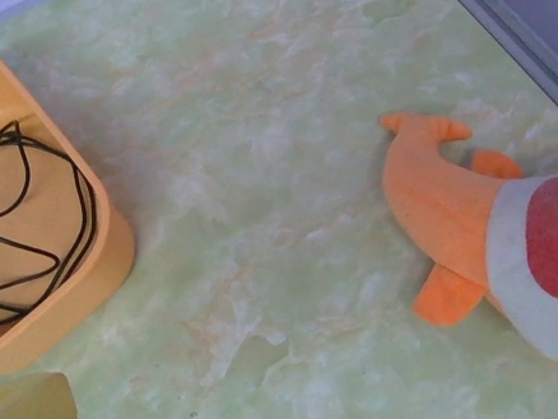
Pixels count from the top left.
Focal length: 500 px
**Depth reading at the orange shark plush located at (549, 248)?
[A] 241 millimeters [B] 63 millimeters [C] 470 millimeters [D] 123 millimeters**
[A] 241 millimeters

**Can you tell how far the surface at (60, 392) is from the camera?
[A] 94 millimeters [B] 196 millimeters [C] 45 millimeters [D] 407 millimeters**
[A] 94 millimeters

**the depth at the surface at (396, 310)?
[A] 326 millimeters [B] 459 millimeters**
[A] 326 millimeters

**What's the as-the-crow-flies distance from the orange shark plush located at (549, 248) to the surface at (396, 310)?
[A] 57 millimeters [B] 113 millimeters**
[B] 113 millimeters

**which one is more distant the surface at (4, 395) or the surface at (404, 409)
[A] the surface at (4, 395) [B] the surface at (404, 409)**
[B] the surface at (404, 409)

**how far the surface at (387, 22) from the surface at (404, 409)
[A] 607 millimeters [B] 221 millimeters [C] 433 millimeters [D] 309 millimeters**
[D] 309 millimeters

